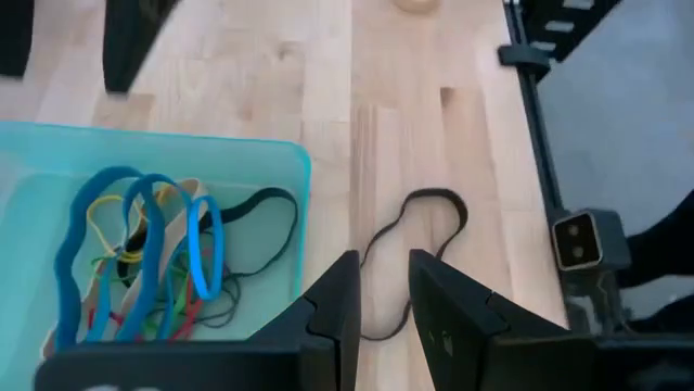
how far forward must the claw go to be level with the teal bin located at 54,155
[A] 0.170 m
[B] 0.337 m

[A]

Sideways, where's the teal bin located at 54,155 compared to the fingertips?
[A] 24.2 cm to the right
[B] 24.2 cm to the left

[B]

